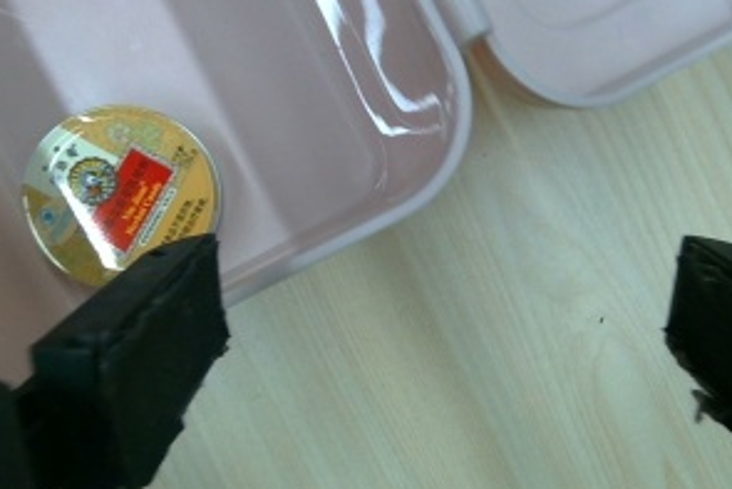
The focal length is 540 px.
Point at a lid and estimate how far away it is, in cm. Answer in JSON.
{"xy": [604, 6], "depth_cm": 15.0}
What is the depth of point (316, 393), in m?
0.238
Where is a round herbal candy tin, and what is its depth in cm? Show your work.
Location: (120, 194)
Endpoints: (31, 228), (200, 145)
Apparent size = sqrt((200 - 31)^2 + (228 - 145)^2) = 188 px
Real size ≈ 7.0 cm
Distance = focal length * real size / apparent size = 540 * 7.0 / 188 = 20.1 cm
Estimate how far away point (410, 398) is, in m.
0.243
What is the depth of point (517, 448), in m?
0.249
